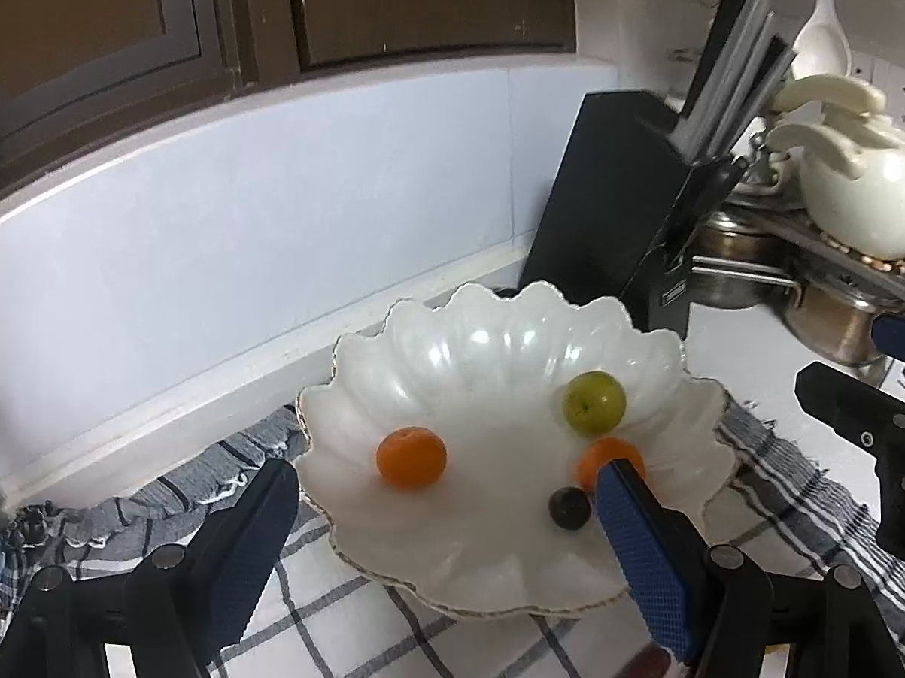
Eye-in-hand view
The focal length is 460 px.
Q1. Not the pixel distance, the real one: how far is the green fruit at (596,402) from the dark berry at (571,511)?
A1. It comes to 83 millimetres.

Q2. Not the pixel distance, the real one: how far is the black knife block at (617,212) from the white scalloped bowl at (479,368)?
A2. It comes to 172 millimetres.

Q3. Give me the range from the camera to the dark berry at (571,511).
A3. The depth is 265 millimetres.

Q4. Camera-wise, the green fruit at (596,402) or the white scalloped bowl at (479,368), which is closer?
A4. The green fruit, it seems.

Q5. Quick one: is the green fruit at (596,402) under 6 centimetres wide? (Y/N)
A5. Y

